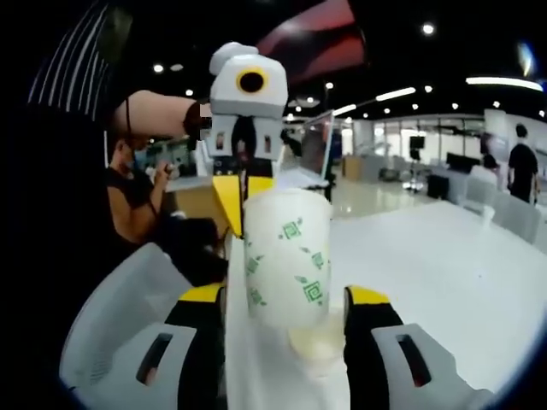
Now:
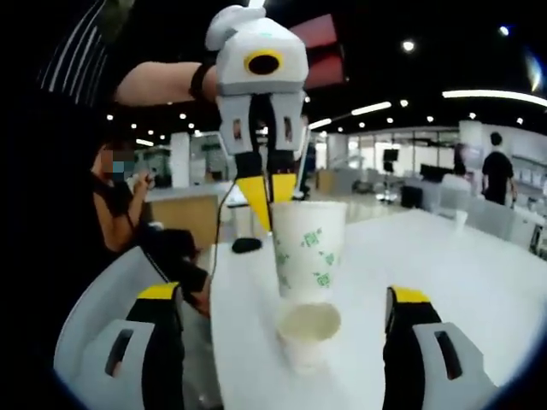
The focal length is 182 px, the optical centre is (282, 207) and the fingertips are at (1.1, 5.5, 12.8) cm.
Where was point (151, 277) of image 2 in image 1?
[166, 272]
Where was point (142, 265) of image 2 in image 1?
[155, 262]
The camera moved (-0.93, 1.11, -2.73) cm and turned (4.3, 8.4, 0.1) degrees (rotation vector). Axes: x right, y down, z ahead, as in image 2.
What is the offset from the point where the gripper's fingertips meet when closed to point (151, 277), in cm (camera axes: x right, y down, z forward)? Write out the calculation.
Match in image 1: (166, 272)
Lens distortion: too large to triangulate
Estimated depth ~ 22.9 cm
Right of the camera ~ -22.0 cm
Down from the camera ~ 11.6 cm
Offset = (right, down, depth) - fingertips = (-22.0, 11.6, 22.9) - (1.1, 5.5, 12.8) = (-23.1, 6.1, 10.1) cm
Between the fingers? no
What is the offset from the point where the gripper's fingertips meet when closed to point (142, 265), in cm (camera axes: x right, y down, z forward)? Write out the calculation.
Match in image 1: (155, 262)
Lens distortion: too large to triangulate
Estimated depth ~ 22.0 cm
Right of the camera ~ -23.0 cm
Down from the camera ~ 9.4 cm
Offset = (right, down, depth) - fingertips = (-23.0, 9.4, 22.0) - (1.1, 5.5, 12.8) = (-24.1, 3.9, 9.2) cm
Between the fingers? no
